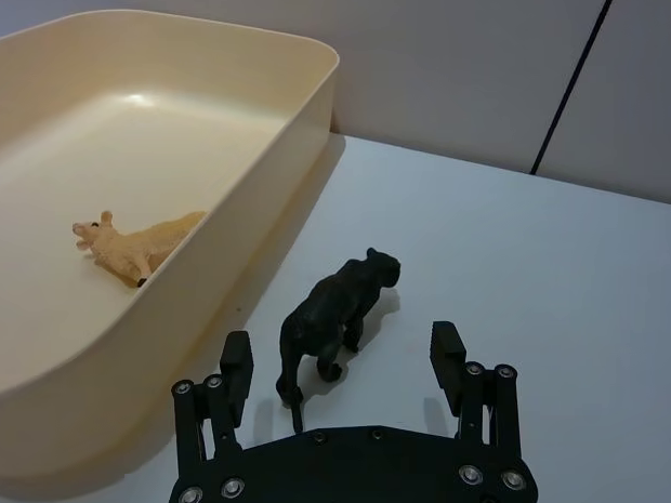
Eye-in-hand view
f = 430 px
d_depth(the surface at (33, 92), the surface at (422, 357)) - 11.0 cm.
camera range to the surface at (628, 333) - 25.8 cm.
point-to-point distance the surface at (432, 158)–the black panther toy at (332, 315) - 23.9 cm.
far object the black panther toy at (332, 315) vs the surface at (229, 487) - The black panther toy at (332, 315).
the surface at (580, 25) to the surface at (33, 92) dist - 43.4 cm.
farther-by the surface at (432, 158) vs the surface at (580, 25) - 7.4 cm.
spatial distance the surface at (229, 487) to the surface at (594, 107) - 37.9 cm.
